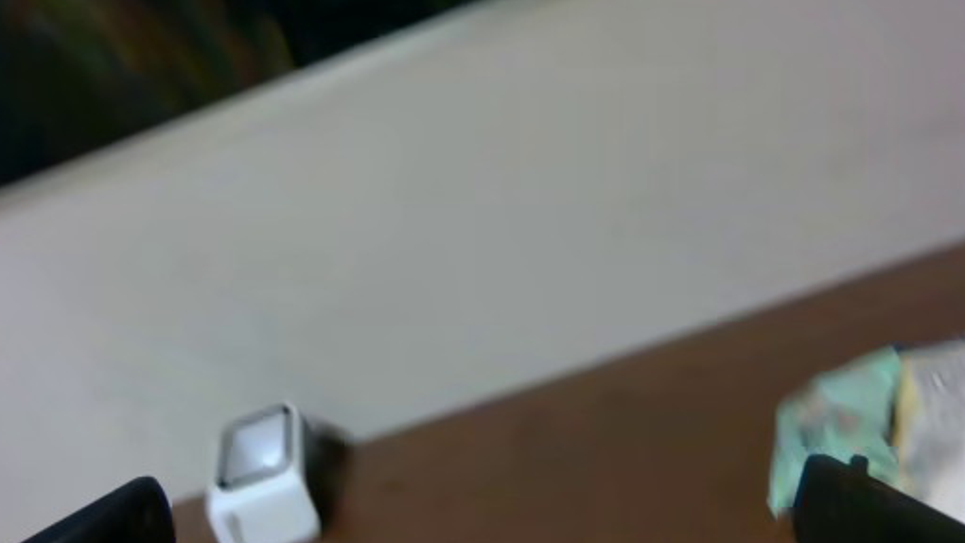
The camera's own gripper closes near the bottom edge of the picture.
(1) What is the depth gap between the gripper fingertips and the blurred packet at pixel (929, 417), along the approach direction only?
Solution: 238 mm
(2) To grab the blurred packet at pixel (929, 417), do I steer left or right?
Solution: Right
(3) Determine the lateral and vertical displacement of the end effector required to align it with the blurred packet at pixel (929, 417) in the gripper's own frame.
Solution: 279 mm right, 148 mm down
